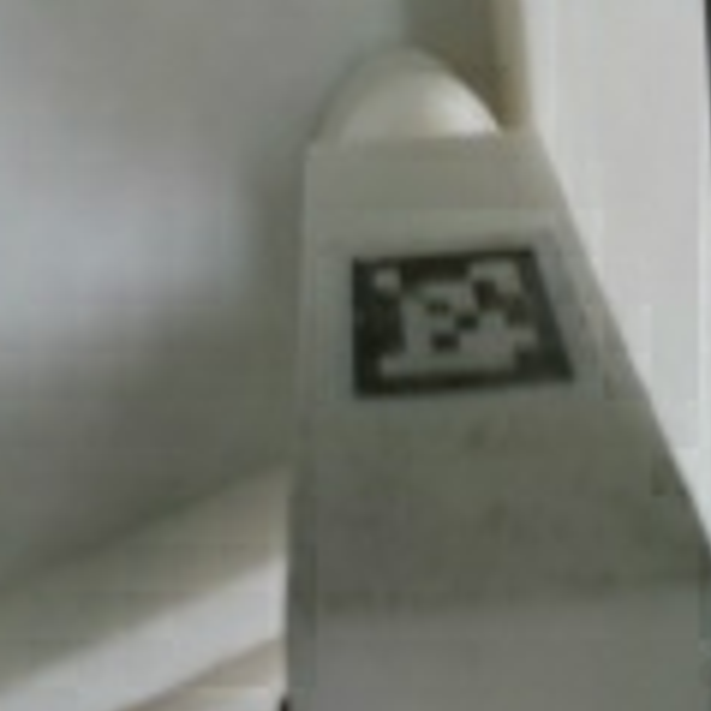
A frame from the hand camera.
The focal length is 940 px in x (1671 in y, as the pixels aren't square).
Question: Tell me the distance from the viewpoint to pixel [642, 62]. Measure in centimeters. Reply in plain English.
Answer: It's roughly 13.5 cm from the lens.

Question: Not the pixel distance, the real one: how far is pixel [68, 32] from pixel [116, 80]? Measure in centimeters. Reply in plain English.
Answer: 0.8 cm

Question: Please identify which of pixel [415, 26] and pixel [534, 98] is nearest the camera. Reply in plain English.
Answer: Closer: pixel [534, 98]

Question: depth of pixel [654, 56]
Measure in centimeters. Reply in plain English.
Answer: Its depth is about 13.5 cm.

